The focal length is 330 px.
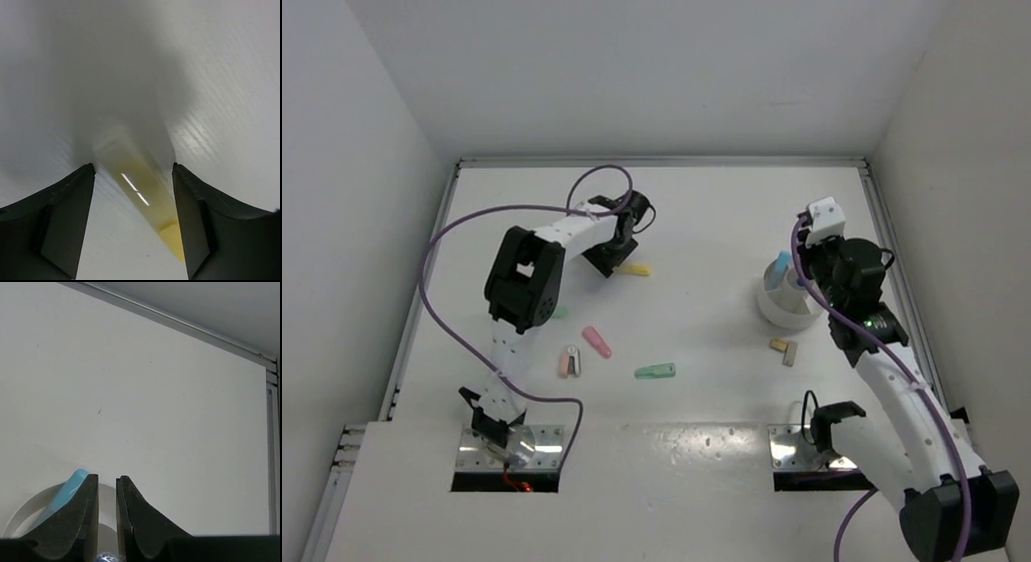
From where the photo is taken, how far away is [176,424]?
492 millimetres

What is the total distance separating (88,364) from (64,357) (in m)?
0.037

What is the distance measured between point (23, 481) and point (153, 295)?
1.381 ft

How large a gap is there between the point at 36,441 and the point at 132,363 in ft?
0.671

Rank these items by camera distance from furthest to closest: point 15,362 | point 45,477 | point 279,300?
1. point 279,300
2. point 15,362
3. point 45,477

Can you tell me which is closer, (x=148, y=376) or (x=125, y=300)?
(x=148, y=376)

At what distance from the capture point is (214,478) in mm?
470

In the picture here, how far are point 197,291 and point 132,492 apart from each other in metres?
0.556

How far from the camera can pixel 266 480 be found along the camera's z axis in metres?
0.502

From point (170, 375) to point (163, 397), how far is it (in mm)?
49

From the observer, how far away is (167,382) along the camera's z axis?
52.4 centimetres

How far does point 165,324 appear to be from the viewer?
60.9cm

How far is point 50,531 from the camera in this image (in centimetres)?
8.1

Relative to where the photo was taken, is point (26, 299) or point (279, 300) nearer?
point (26, 299)

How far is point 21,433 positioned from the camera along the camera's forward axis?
39.7cm

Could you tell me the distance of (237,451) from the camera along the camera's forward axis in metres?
0.509

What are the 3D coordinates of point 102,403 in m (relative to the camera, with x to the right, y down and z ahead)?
(-0.054, -0.026, 0.462)

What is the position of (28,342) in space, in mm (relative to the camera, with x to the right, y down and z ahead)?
(-162, -115, 466)

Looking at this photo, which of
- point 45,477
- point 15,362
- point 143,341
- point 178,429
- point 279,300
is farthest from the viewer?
point 279,300

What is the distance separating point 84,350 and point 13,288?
155 mm

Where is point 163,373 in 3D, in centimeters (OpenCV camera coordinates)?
(3.7, -7.7, 53.0)

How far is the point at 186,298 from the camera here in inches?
24.09

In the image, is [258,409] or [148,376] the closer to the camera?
[148,376]
